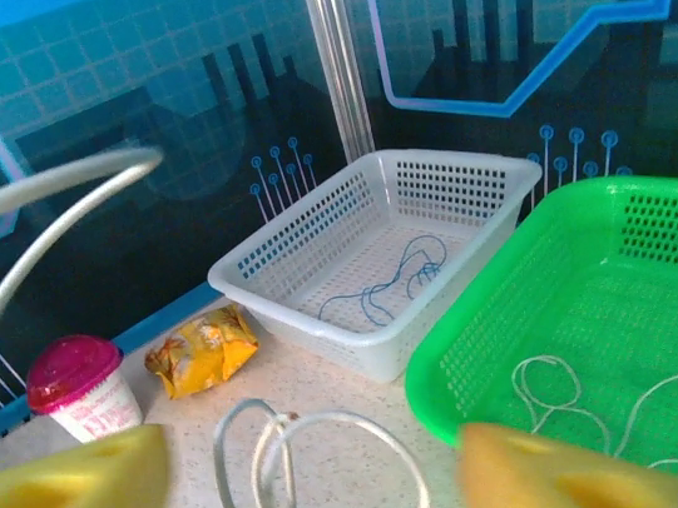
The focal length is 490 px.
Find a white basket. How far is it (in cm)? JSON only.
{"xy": [337, 243], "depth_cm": 69.2}
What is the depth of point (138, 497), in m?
0.08
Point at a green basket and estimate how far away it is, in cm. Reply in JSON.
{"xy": [597, 284], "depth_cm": 52.5}
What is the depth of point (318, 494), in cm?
42.0
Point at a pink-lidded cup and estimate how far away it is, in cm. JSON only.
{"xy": [78, 387], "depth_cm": 46.7}
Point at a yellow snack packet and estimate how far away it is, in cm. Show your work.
Pixel: (209, 347)
Edge pixels: (159, 375), (250, 329)
Span in the image = √((250 − 159)² + (375 − 329)²) = 102 px
Physical span ≈ 11.6 cm
Depth = focal length × physical span / span in the image = 490 × 11.6 / 102 = 55.7 cm
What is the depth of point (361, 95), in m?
0.81
